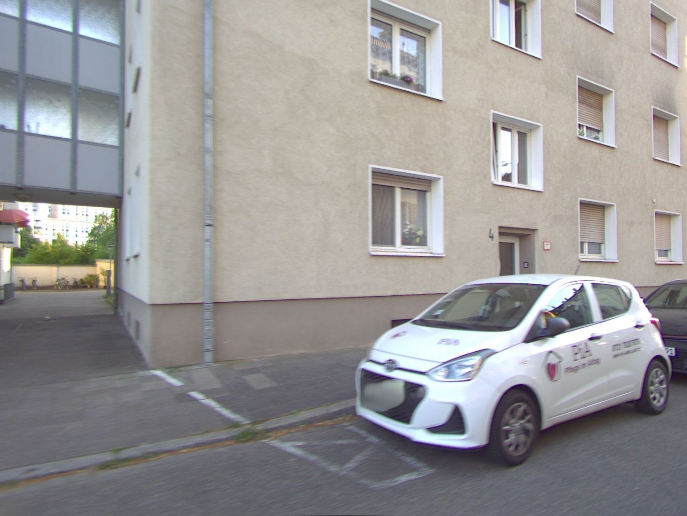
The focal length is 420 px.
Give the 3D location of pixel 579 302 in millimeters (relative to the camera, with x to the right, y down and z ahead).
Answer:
(2398, 437, 4265)

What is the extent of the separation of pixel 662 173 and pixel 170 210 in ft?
48.3

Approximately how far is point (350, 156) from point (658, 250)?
12180 mm

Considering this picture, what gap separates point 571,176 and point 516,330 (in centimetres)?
891

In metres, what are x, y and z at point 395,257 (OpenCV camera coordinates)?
(0.98, 0.00, 7.94)

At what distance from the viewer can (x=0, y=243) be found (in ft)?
105

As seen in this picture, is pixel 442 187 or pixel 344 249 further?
pixel 442 187

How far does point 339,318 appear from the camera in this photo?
24.1 ft

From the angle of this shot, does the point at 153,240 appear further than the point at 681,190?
No

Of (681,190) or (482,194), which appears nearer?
(482,194)

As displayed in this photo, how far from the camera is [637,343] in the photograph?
4438mm

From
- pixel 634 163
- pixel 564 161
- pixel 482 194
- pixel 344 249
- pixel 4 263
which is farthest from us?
pixel 4 263

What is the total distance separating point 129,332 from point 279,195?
14.5 ft

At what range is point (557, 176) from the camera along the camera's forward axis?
1055 centimetres

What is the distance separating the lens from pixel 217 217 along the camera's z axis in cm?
631

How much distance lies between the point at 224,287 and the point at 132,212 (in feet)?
10.4

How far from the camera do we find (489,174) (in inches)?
368

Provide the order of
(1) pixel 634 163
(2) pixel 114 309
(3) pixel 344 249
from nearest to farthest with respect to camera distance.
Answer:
1. (3) pixel 344 249
2. (1) pixel 634 163
3. (2) pixel 114 309

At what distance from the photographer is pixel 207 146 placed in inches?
241

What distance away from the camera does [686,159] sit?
14.3 meters

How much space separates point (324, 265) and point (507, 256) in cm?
560

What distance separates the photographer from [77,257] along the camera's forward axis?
43944mm

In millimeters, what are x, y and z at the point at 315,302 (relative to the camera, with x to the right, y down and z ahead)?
(-473, 712, 7138)
